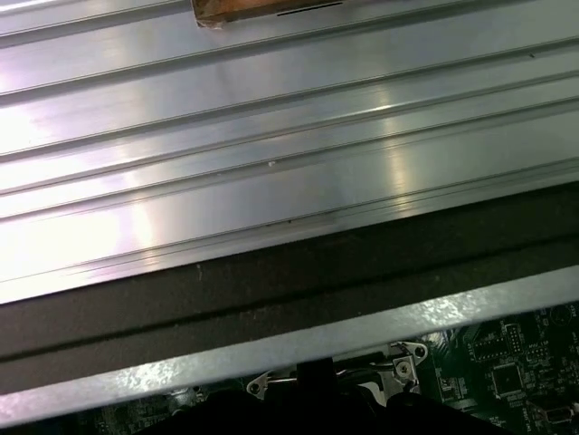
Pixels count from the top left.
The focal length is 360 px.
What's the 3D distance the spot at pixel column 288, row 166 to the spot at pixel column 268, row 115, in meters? 0.036 metres
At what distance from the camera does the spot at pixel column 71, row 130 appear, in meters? 0.233 metres
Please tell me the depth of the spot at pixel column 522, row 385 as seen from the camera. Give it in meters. 0.199 metres
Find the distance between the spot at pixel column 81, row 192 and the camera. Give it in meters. 0.234 metres
